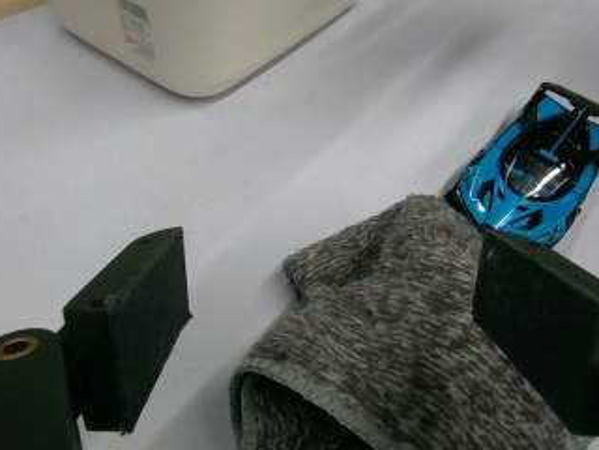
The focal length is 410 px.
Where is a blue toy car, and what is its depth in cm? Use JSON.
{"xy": [523, 184], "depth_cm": 24.5}
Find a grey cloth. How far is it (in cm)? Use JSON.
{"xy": [377, 372], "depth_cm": 11.3}
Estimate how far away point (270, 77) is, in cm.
31.5
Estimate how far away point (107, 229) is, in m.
0.221
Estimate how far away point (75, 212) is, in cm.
22.5
